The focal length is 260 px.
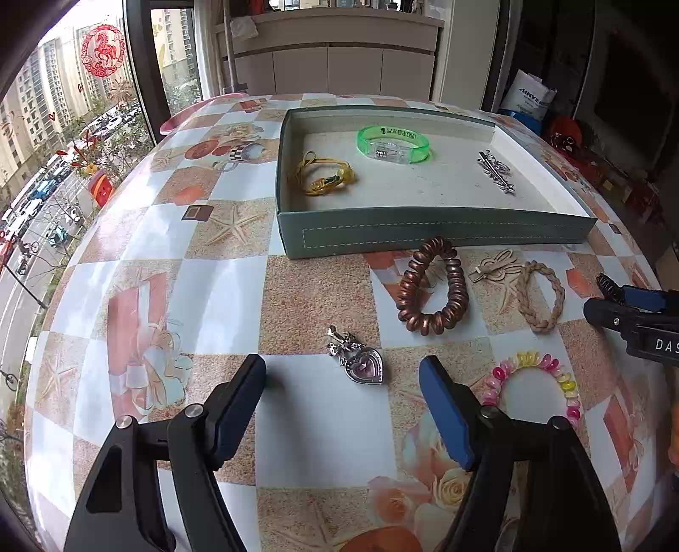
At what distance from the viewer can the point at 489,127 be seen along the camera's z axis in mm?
277

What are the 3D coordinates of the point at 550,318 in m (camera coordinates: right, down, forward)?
(0.143, 0.019, 0.137)

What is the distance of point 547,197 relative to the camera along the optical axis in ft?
0.730

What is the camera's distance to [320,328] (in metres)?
0.136

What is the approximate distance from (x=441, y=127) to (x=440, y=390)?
33.3 cm

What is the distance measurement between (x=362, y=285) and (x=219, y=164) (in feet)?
0.673

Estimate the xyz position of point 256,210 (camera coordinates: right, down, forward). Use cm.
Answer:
(-6.7, -6.2, 19.0)

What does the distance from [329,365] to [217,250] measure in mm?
109

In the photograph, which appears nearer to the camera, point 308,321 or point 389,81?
point 308,321

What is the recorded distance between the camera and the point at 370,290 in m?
0.149

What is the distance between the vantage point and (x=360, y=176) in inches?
8.36

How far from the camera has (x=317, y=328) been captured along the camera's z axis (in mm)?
136

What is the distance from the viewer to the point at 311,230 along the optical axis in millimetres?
140

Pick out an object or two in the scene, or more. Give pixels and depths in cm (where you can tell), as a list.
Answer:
- silver clip (497, 170): 23.6 cm
- copper coil tie (431, 289)
- tabletop (221, 297): 14.3 cm
- green bangle (395, 142)
- heart pendant (365, 367): 11.9 cm
- tray (425, 232): 15.3 cm

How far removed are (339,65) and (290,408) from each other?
60.46 inches

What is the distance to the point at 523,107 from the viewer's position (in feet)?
3.257

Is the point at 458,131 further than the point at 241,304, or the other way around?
the point at 458,131

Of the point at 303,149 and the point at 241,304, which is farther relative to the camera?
the point at 303,149
